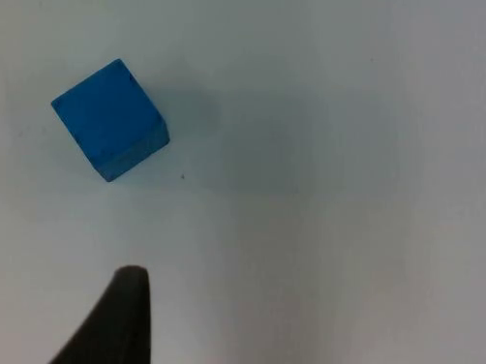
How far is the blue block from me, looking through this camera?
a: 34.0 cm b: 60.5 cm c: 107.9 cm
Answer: a
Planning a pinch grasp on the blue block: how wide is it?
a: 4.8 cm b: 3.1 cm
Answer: a
